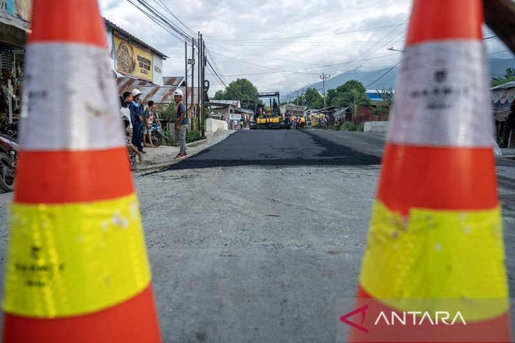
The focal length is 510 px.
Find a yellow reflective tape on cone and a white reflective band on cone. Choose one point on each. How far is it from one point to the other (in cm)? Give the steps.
Yellow reflective tape on cone: pixel (437, 260), depth ≈ 80.8 cm
White reflective band on cone: pixel (443, 96), depth ≈ 82.1 cm
Gap in the image plane ≈ 26.5 cm
Depth gap = 82.1 - 80.8 = 1.3 cm
Straight-line distance = sqrt(gap in the image plane^2 + depth gap^2) = sqrt(26.5^2 + 1.3^2) = 26.5 cm
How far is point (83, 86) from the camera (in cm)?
83.5
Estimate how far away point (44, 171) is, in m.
0.82
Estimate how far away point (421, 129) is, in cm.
82.3
